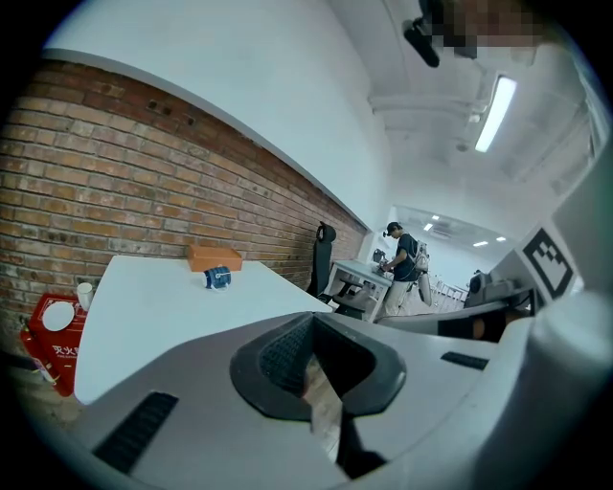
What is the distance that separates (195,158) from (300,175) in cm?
70.9

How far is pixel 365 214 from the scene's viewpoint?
2.037m

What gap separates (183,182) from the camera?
1.607 ft

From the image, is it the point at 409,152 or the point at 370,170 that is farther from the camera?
the point at 409,152

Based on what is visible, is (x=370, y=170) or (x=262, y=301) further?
(x=370, y=170)

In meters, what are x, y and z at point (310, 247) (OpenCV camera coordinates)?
(0.021, 0.035, 1.422)

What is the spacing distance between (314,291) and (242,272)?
63.6cm

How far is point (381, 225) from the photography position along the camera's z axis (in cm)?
281.6

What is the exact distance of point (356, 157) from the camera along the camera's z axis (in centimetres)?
136.0

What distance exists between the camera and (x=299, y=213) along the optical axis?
1.154 m

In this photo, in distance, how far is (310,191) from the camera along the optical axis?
1.183 meters

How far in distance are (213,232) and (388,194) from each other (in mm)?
3199

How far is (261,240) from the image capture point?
3.080 ft

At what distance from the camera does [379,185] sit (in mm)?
2268

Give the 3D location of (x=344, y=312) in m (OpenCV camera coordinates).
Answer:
(0.249, 0.483, 0.943)

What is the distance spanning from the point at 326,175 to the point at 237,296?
0.997 m

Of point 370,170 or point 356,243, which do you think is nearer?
point 370,170
